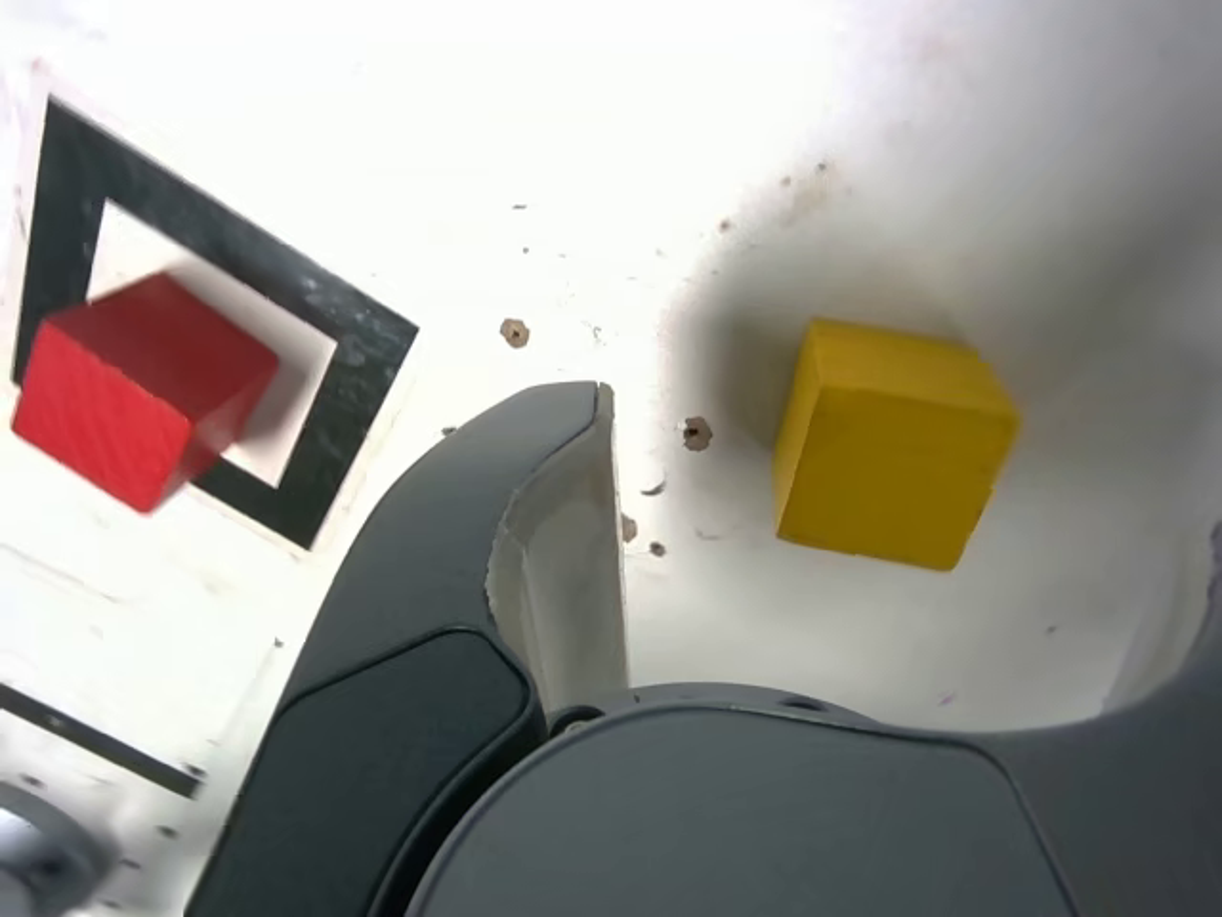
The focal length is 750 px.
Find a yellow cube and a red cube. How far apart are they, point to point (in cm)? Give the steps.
Yellow cube: pixel (890, 442), depth ≈ 15.0 cm
Red cube: pixel (136, 388), depth ≈ 17.6 cm
Difference across the image ≈ 17.0 cm
Depth difference = 17.6 - 15.0 = 2.6 cm
Straight-line distance = √(difference across the image² + depth difference²) = √(17.0² + 2.6²) = 17.2 cm
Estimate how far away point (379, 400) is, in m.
0.215
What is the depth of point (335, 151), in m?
0.180
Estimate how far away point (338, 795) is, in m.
0.061
